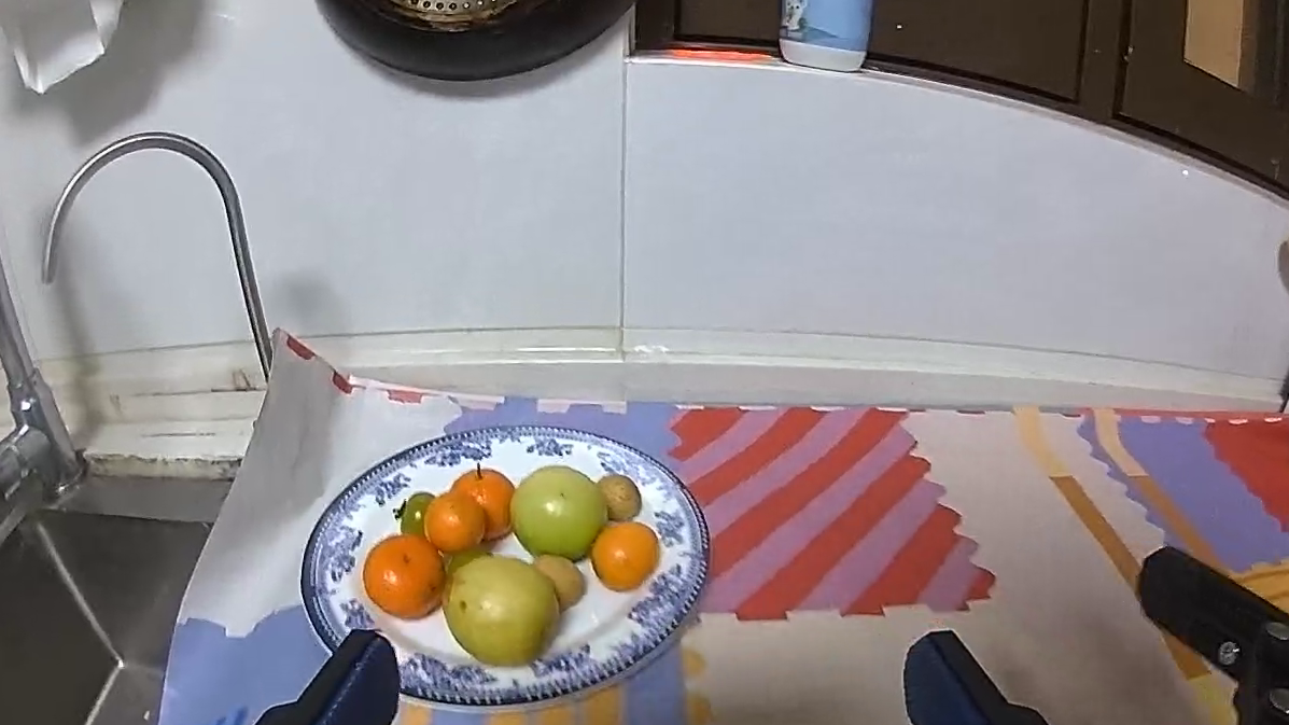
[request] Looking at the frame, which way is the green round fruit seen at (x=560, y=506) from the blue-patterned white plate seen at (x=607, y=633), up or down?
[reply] Up.
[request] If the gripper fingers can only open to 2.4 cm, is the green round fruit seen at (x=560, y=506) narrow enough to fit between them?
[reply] Nope.
